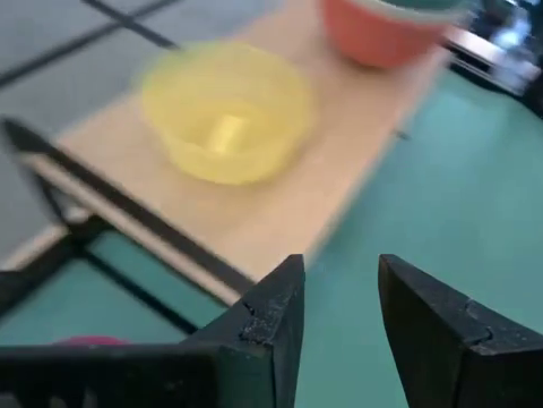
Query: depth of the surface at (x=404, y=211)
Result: That's 48.4 centimetres.
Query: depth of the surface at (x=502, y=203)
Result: That's 51.9 centimetres.
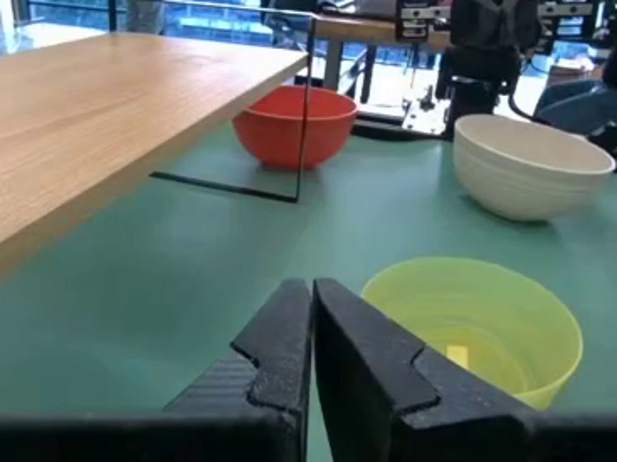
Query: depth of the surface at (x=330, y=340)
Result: That's 8.8 centimetres.
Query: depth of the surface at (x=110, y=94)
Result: That's 31.9 centimetres.
